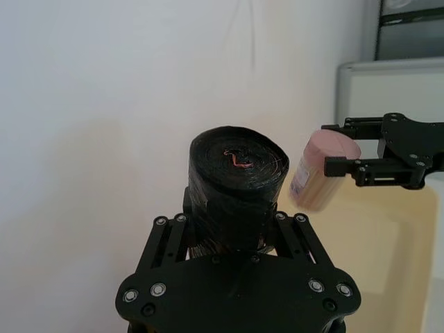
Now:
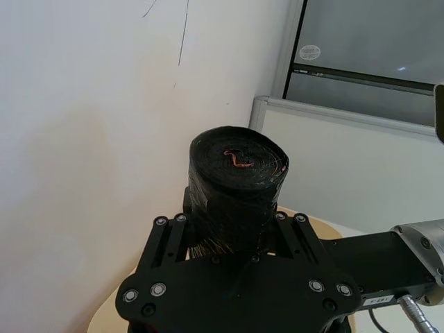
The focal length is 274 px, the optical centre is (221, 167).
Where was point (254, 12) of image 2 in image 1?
out of view
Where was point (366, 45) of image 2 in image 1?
out of view
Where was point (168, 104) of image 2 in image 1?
[248, 104]
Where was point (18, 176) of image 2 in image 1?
[165, 173]
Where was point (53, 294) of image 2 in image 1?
hidden
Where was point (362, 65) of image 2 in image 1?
out of view
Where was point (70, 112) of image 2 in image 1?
[185, 130]
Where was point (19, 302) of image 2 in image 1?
hidden
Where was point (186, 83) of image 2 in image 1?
[260, 83]
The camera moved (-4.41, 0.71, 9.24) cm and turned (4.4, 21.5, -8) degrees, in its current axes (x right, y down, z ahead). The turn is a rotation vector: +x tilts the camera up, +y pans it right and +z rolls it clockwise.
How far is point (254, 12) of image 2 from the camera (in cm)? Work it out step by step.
Same point in image 1: out of view, so can't triangulate
Depth by eye ≈ 56.4 cm
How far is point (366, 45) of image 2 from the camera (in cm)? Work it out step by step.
Same point in image 1: out of view, so can't triangulate
Depth by eye ≈ 99.9 cm
